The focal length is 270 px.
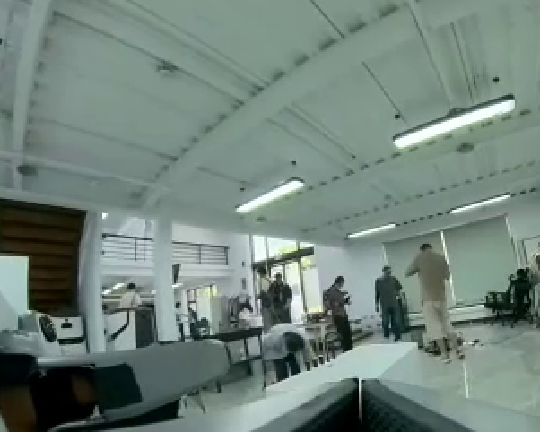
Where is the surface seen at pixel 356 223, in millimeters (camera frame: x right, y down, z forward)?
(1584, 119, 4882)

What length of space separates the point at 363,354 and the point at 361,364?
0.44 m

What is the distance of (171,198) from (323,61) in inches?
125.25

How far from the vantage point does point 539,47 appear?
135.3 cm

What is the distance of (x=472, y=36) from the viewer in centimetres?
150.2

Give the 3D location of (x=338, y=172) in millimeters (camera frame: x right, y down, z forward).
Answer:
(942, -629, 3780)

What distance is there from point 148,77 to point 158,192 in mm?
1784

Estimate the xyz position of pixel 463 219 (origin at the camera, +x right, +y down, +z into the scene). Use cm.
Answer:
(353.6, -0.9, 415.2)

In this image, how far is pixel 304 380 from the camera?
6.102 ft

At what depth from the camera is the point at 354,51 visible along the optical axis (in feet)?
5.55

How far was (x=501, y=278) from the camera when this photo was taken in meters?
3.70

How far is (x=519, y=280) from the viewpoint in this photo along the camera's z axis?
11.430 feet

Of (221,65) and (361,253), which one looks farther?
(361,253)

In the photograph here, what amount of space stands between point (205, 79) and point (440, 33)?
6.017 feet

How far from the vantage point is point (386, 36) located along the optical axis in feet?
5.00

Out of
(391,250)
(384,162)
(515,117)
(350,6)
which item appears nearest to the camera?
(350,6)

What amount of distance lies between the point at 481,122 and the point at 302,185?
2300 millimetres

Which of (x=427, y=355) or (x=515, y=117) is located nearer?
(x=515, y=117)

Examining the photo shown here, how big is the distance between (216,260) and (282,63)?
455.8cm

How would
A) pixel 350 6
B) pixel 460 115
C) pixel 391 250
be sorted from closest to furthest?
1. pixel 350 6
2. pixel 460 115
3. pixel 391 250

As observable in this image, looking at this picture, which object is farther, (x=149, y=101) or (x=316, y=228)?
(x=316, y=228)

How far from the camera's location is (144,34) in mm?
1747

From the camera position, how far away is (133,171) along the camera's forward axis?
3479mm
